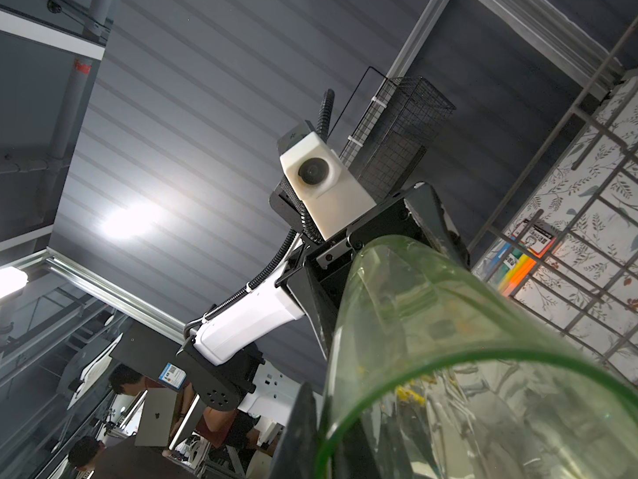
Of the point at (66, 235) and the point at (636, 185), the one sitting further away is the point at (66, 235).
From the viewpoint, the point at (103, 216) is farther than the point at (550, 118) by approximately 12.0 centimeters.
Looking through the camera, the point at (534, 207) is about 58.1 centimeters away.
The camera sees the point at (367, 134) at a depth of 63.7 centimeters.
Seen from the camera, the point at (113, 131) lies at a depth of 68.4 centimeters.
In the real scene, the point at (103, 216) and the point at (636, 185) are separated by 106.0 centimeters, point to point.
